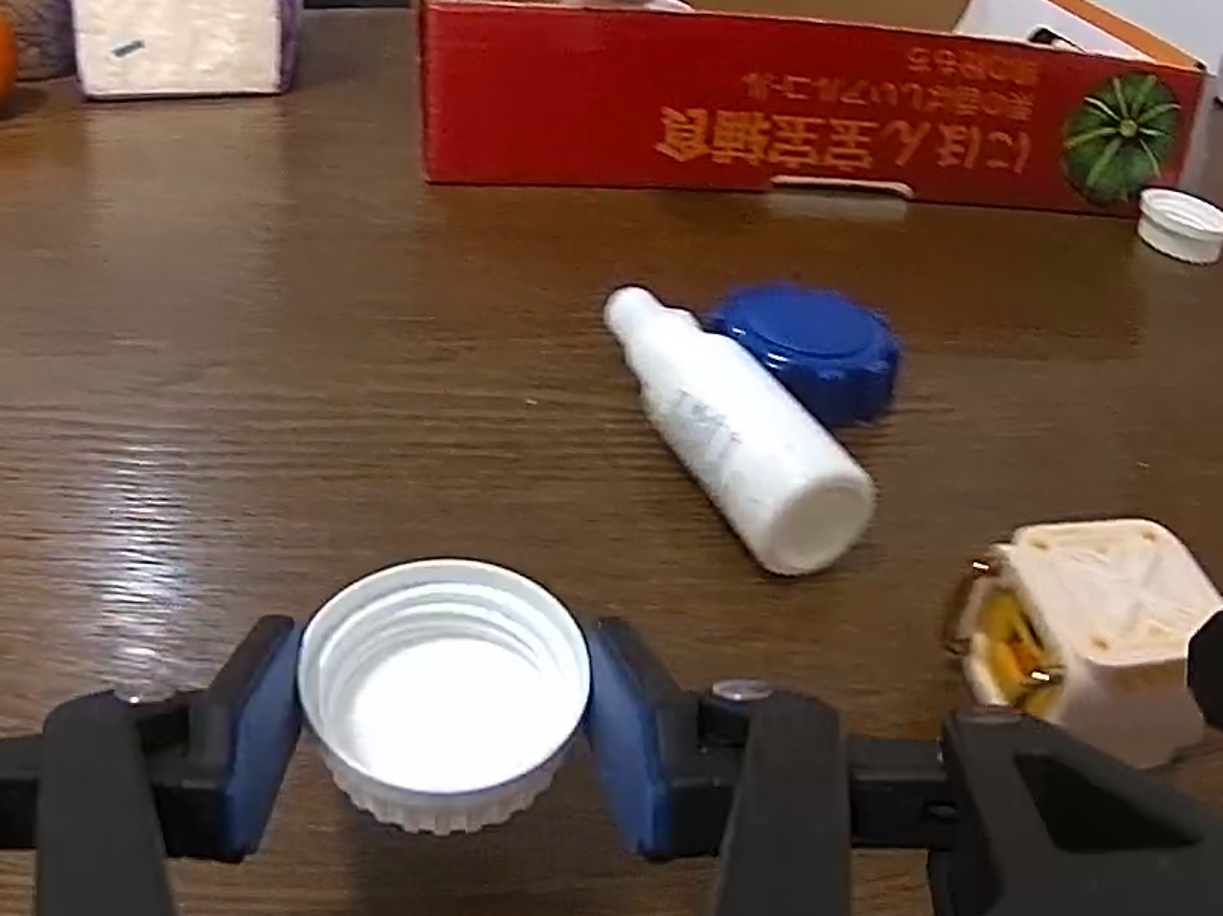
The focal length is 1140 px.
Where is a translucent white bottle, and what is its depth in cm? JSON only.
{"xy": [776, 475], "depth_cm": 22.6}
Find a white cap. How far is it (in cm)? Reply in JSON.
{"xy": [440, 679], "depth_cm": 14.9}
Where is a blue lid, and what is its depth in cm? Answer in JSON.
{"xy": [835, 351], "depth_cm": 28.3}
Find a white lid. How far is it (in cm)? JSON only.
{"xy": [1188, 229], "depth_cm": 38.1}
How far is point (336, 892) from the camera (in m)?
0.167
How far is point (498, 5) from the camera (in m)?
0.382
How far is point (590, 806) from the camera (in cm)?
18.3
